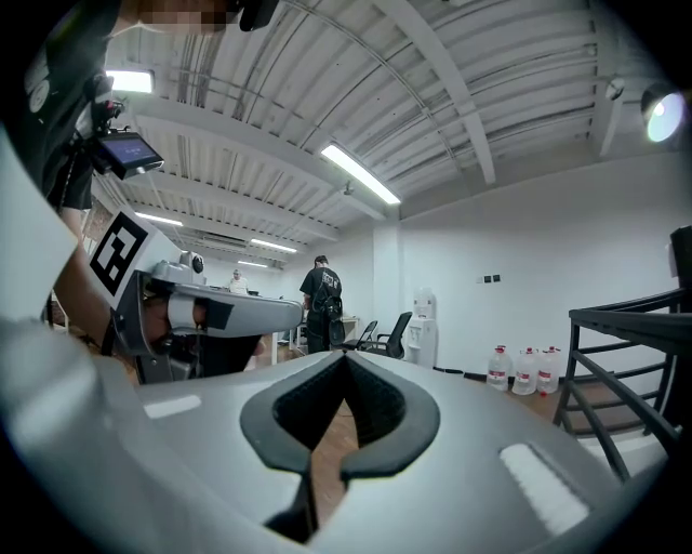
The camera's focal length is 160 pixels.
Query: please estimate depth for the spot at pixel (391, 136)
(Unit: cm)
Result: 138
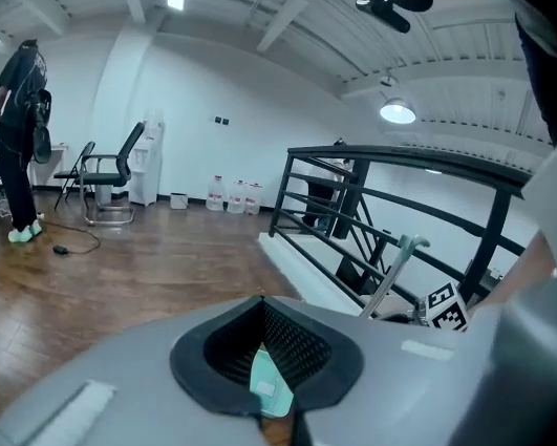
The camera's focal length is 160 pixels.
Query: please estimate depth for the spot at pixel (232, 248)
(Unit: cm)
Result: 130
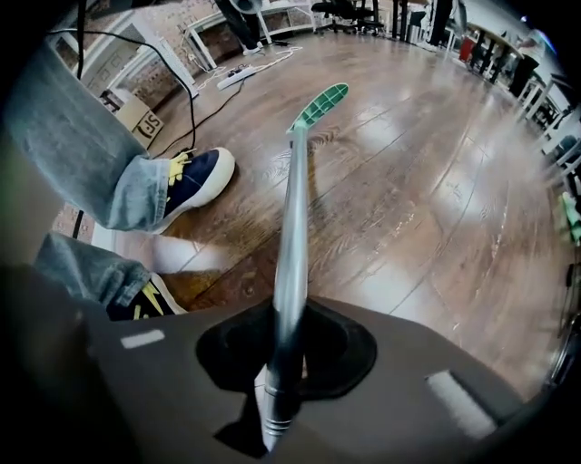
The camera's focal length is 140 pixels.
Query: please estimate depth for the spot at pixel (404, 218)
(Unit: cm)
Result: 15
